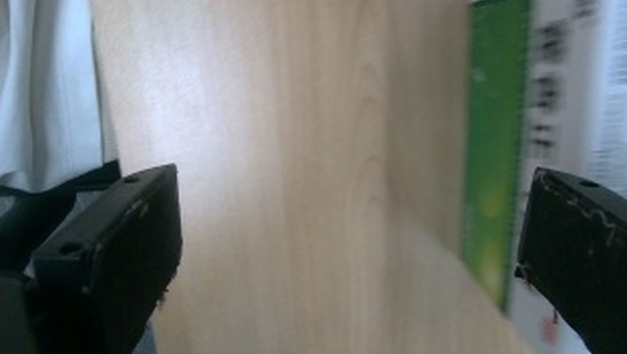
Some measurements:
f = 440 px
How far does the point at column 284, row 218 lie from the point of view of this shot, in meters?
Depth: 0.228 m.

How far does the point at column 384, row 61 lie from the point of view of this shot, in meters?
Depth: 0.208 m.

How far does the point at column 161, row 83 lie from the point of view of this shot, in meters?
Depth: 0.207 m.

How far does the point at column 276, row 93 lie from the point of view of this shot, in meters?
Depth: 0.210 m.

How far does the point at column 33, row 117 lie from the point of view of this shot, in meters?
Depth: 0.245 m.

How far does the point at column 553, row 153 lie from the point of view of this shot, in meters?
Depth: 0.144 m.

